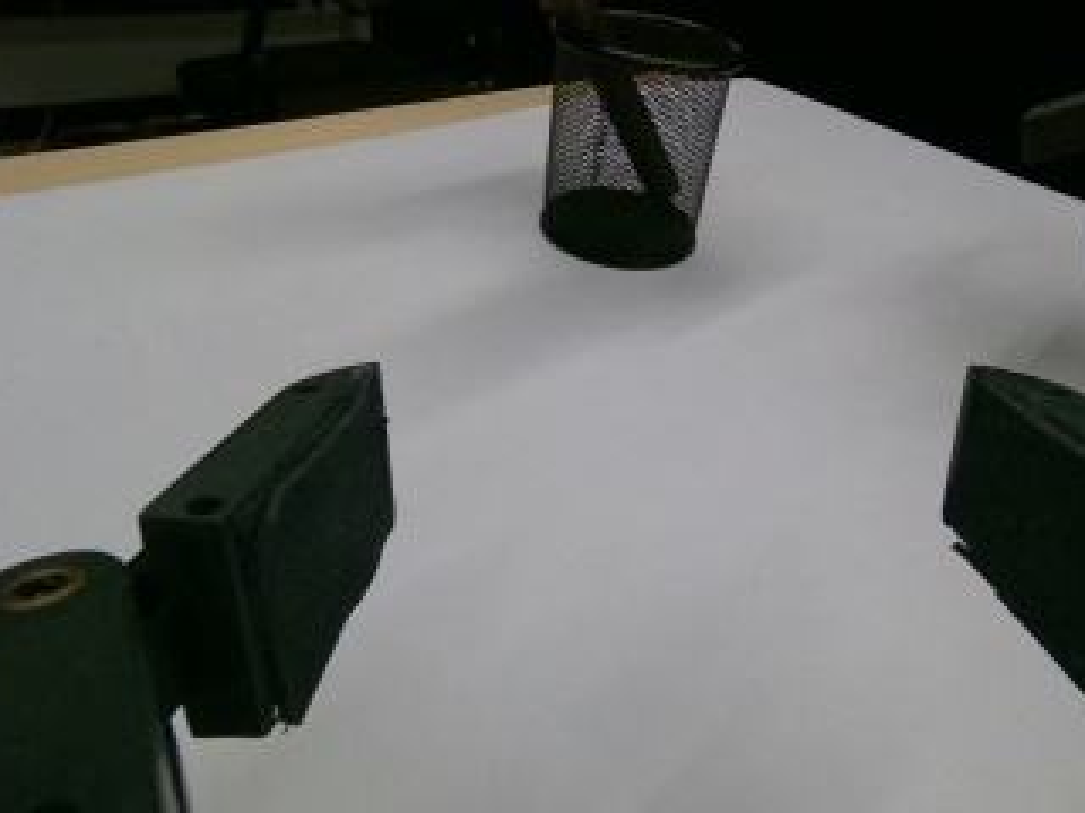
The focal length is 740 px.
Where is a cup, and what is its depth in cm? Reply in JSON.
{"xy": [645, 69], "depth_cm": 30.3}
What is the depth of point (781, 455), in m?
0.271
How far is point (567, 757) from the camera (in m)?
0.173
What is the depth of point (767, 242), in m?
0.416
